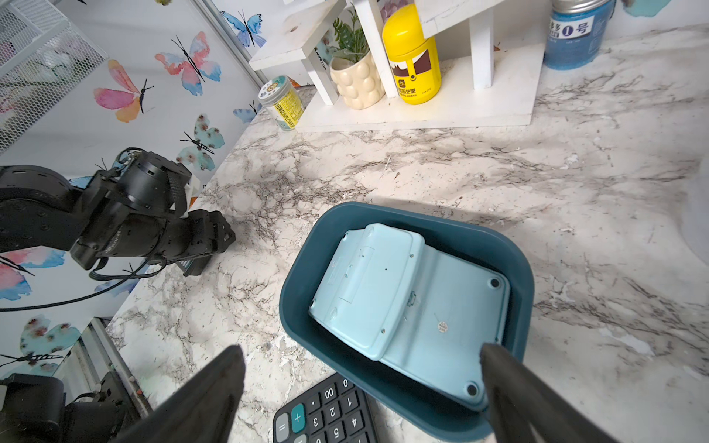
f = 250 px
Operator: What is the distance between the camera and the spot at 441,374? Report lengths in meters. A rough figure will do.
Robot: 0.22 m
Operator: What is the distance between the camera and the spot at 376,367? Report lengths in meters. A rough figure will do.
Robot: 0.26 m
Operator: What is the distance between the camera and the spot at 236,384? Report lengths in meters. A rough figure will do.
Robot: 0.09 m
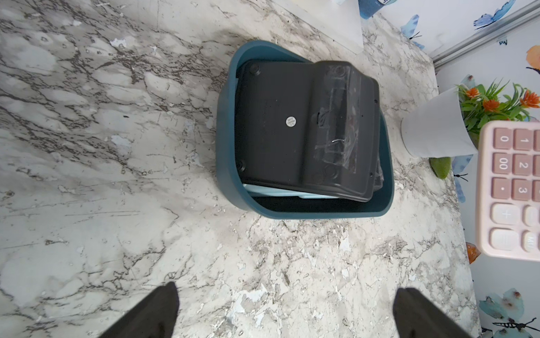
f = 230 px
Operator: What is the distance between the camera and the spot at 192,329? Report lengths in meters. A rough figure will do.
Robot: 0.21 m
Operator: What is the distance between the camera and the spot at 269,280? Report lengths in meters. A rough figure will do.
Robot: 0.26 m
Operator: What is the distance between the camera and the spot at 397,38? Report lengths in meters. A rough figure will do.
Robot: 0.58 m
